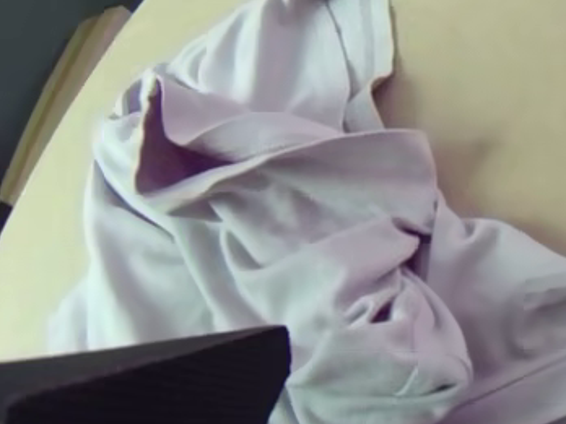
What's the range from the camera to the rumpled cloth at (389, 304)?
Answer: 7.9 in.
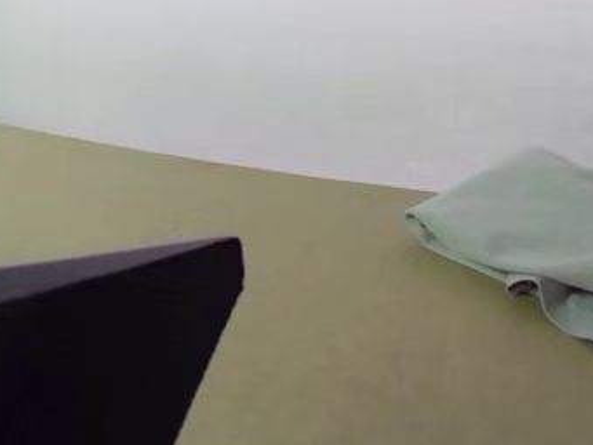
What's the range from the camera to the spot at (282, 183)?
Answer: 23.5 in.
